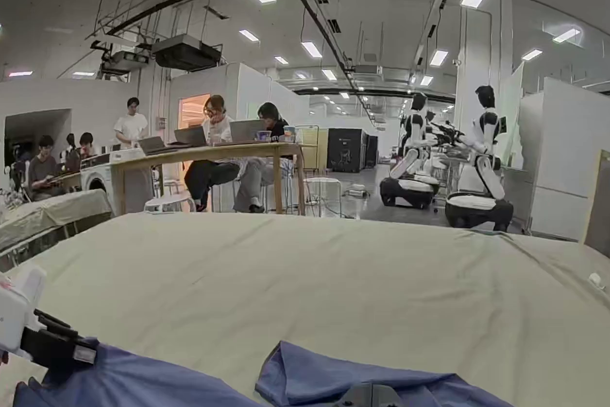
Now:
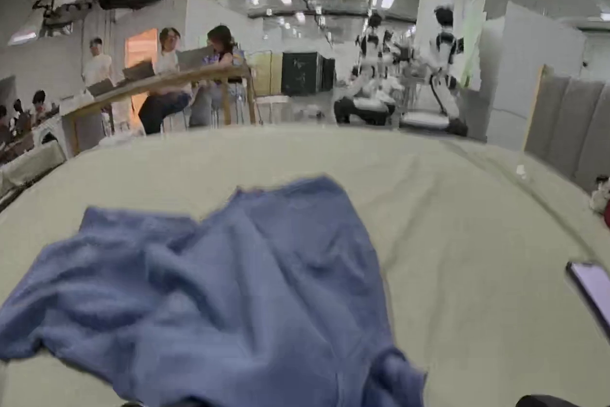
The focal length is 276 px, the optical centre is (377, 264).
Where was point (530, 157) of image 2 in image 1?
[595, 255]
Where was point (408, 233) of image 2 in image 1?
[517, 398]
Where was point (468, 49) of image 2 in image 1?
[509, 128]
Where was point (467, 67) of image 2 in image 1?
[509, 146]
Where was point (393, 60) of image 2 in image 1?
[437, 141]
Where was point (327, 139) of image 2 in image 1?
[393, 243]
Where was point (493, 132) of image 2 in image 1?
[537, 212]
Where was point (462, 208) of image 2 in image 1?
[559, 348]
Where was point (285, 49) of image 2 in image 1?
[331, 125]
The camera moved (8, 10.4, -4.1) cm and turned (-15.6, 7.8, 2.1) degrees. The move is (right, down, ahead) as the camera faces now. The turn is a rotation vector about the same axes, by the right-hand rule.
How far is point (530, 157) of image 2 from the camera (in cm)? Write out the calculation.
In image 1: (595, 255)
Lens distortion: too large to triangulate
Depth by eye: about 87.5 cm
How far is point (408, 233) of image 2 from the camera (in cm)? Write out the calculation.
In image 1: (517, 398)
Lens distortion: too large to triangulate
Depth by eye: about 34.2 cm
